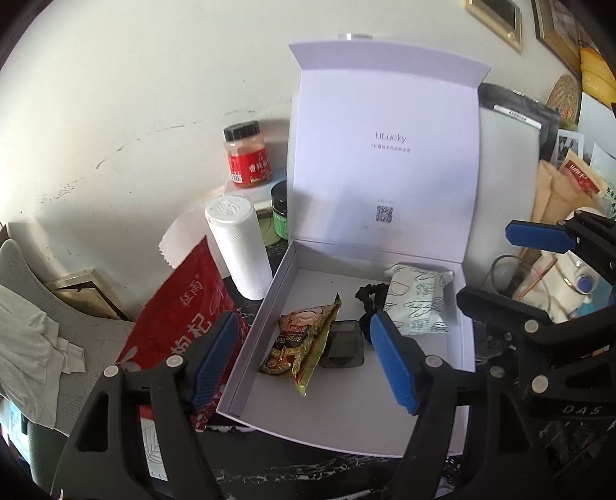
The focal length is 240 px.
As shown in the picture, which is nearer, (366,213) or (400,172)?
(400,172)

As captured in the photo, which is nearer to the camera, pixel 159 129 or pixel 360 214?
pixel 360 214

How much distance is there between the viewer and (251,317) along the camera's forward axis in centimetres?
29.1

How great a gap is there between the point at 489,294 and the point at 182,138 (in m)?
0.471

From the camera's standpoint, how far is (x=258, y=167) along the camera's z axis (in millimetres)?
369

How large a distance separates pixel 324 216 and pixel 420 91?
0.649 feet

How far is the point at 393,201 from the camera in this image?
25.5 centimetres

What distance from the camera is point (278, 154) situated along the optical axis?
413mm

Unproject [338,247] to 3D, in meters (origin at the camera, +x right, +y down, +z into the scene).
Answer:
(0.042, -0.001, 0.293)

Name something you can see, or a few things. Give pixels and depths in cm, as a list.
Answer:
- black scrunchie (370, 296): 27.0 cm
- white lidded box (347, 404): 20.2 cm
- dark flat case (345, 348): 22.4 cm
- white paper roll (239, 246): 24.3 cm
- red-labelled jar (246, 158): 35.6 cm
- gold-and-red snack packet (304, 342): 20.1 cm

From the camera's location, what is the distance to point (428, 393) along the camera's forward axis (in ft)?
0.188

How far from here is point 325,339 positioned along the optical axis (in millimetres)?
210

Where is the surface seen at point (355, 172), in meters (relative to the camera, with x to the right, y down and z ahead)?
(0.058, -0.087, 0.259)

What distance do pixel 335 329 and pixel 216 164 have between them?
14.18 inches

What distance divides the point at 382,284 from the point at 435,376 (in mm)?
229

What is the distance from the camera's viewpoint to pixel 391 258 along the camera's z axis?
278 mm

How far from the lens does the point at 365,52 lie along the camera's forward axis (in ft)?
0.605

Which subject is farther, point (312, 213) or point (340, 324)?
point (312, 213)
